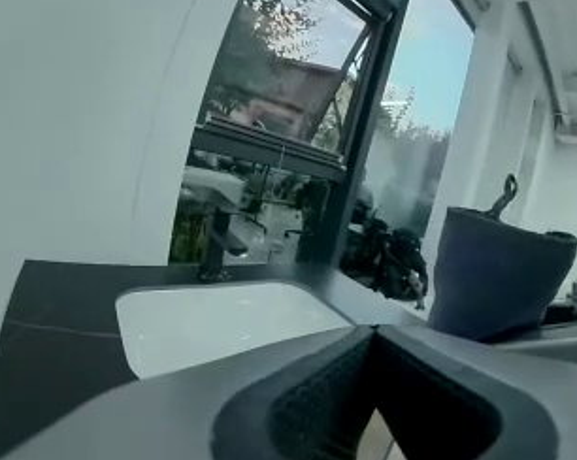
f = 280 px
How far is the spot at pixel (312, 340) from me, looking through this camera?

The spot at pixel (312, 340) appears at a camera distance of 10 cm.

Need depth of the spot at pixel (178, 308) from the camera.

The image puts the spot at pixel (178, 308) at a depth of 60 cm.

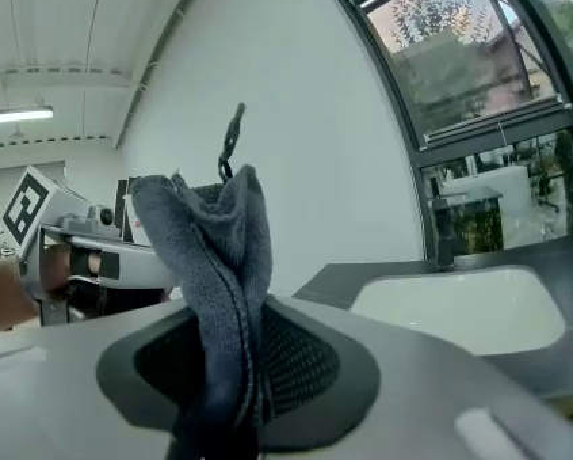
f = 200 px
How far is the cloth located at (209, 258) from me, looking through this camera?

The cloth located at (209, 258) appears at a camera distance of 8 cm.

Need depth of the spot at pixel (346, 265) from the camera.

The image puts the spot at pixel (346, 265) at a depth of 80 cm.

